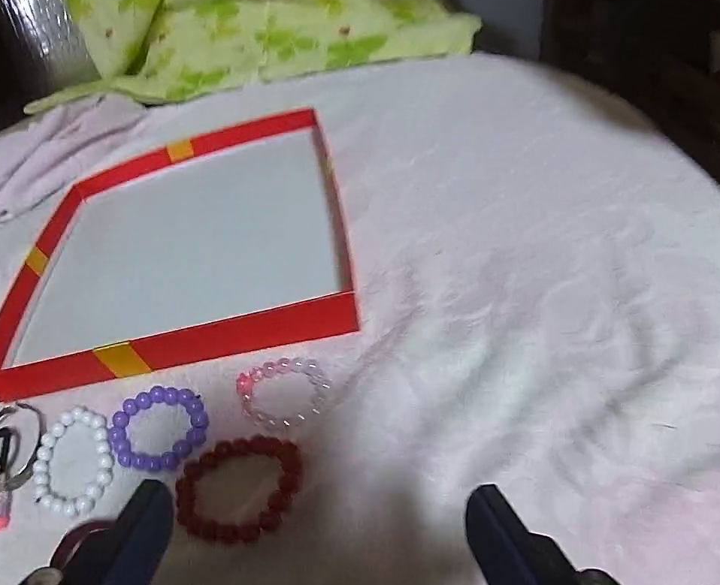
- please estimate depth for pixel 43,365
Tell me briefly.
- Somewhere near 22.9 centimeters.
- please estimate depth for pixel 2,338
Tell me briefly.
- Somewhere near 26.9 centimeters.
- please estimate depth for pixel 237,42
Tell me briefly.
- Somewhere near 72.2 centimeters.
